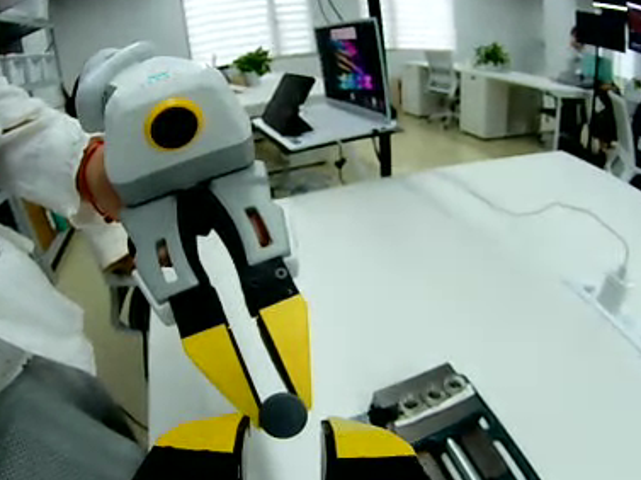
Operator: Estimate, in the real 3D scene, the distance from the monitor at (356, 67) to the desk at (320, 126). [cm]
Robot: 17.6 cm
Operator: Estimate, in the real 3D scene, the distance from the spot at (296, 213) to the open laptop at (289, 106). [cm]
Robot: 29.2 cm
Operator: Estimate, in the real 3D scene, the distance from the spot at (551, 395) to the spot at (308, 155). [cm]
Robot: 284.7 cm
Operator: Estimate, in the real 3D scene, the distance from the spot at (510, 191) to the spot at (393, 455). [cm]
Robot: 76.0 cm
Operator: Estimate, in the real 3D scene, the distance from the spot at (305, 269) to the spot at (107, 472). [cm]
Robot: 36.8 cm
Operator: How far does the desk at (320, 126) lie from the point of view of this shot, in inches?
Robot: 32.2 in
